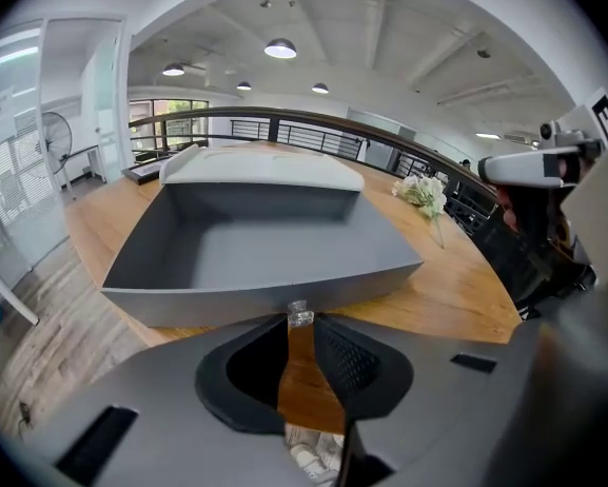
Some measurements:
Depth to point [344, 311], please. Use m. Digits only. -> 0.143
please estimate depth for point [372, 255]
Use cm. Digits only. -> 18.5
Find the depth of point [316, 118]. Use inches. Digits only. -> 32.4
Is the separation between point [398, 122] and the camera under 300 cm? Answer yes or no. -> no
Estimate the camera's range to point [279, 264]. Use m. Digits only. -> 0.155
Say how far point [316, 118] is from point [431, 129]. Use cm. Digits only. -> 727.9
